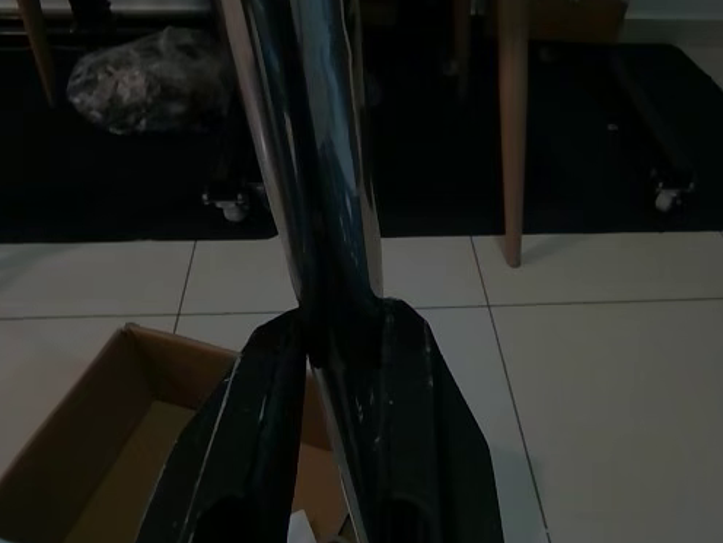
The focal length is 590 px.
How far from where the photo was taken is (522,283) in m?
1.03

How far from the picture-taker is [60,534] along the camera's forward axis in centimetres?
71.7

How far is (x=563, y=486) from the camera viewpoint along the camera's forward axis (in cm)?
78.4

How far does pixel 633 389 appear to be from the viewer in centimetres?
88.1

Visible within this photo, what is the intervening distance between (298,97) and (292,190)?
13mm

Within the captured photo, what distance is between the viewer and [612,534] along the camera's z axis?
0.74m

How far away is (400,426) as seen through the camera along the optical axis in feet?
0.23

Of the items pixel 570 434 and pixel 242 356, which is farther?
pixel 570 434

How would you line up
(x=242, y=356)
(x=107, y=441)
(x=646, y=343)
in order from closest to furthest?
(x=242, y=356), (x=107, y=441), (x=646, y=343)

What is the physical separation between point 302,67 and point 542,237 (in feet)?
3.59

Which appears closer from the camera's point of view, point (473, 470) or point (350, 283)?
point (473, 470)

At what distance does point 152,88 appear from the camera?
1.30 m

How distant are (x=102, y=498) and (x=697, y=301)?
3.167ft

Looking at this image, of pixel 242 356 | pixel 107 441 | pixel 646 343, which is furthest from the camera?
pixel 646 343

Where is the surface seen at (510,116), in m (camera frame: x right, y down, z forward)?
(0.229, -0.238, 0.883)

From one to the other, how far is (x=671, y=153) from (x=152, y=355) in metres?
0.97

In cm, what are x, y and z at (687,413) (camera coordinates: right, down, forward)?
(48.3, 21.1, 85.2)

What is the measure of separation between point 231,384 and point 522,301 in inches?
37.74

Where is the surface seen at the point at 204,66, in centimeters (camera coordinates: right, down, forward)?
(-35.7, -46.8, 134.6)

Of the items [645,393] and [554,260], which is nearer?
[645,393]

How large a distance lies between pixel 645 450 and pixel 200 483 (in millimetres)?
885

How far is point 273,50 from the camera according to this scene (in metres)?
0.07

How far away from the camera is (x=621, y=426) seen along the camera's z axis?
0.84 meters
